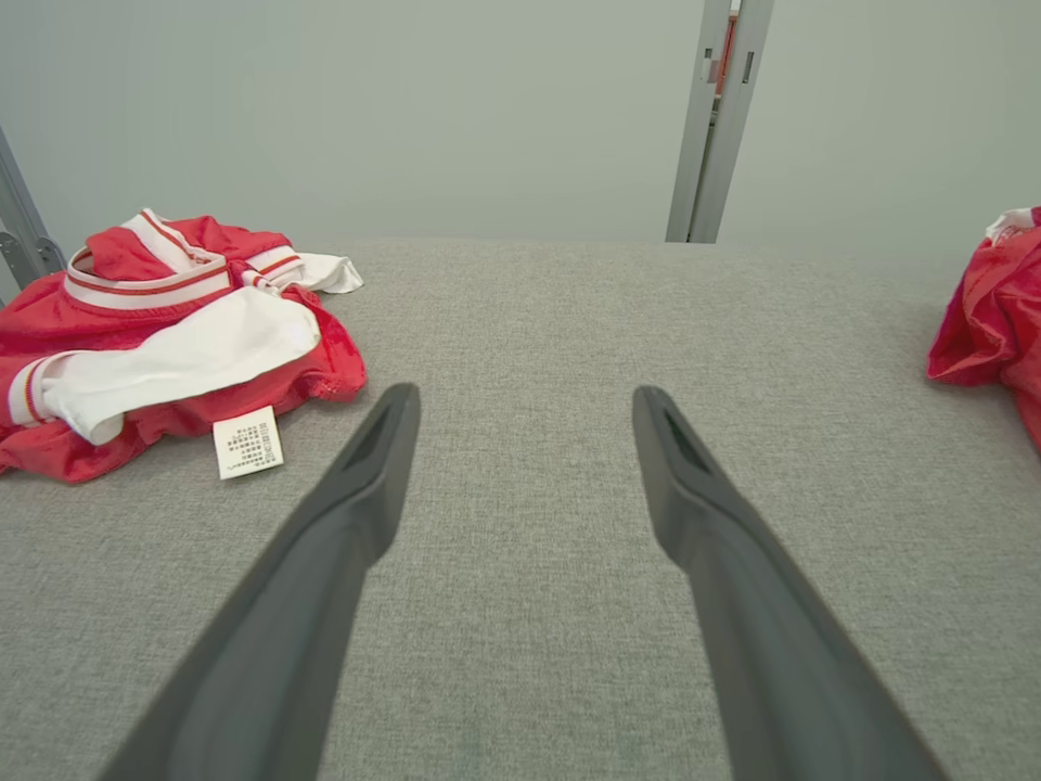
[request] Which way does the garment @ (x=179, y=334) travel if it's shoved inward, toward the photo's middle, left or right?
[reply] right
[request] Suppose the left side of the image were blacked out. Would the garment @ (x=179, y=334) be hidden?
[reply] yes
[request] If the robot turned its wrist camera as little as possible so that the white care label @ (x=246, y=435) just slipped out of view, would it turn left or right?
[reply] right
